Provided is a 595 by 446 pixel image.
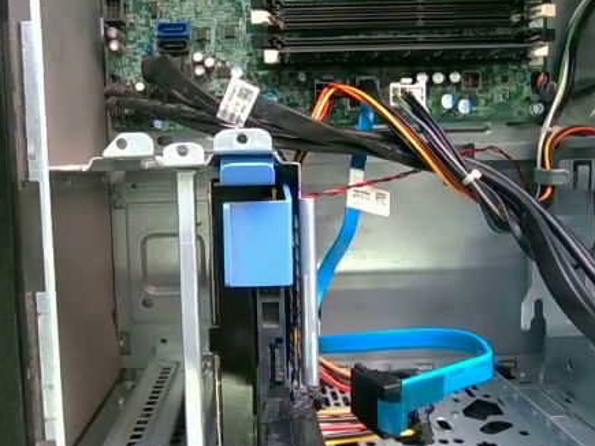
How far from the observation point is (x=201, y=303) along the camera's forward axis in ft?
0.564

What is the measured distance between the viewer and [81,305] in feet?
0.801

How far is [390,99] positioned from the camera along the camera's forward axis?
0.279 m

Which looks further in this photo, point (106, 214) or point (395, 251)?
point (395, 251)

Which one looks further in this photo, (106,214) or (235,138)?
(106,214)

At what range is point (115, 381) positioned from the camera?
0.938 ft

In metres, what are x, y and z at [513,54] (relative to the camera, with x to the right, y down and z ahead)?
(0.114, -0.089, 0.292)

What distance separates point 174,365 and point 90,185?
0.371 ft

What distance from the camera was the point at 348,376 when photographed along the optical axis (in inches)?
8.57

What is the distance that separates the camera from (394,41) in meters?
0.292

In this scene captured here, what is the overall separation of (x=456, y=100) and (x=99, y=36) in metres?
0.196

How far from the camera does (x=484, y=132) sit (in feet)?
1.042

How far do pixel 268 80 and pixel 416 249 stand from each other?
13.3cm

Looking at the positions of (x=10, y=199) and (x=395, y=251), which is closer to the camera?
(x=10, y=199)

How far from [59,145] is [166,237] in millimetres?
107

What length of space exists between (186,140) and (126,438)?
0.162m

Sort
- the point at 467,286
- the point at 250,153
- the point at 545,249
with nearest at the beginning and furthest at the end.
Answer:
the point at 250,153 → the point at 545,249 → the point at 467,286

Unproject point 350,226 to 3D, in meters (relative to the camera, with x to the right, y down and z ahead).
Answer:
(0.025, 0.002, 0.262)

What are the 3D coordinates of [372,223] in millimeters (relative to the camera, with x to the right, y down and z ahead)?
(44, 0, 327)

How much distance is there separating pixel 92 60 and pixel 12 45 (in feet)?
0.437

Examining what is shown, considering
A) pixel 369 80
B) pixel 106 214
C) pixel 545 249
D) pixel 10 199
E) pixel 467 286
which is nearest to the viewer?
pixel 10 199

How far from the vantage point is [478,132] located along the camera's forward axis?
0.317m

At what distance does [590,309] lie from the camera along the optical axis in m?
0.211
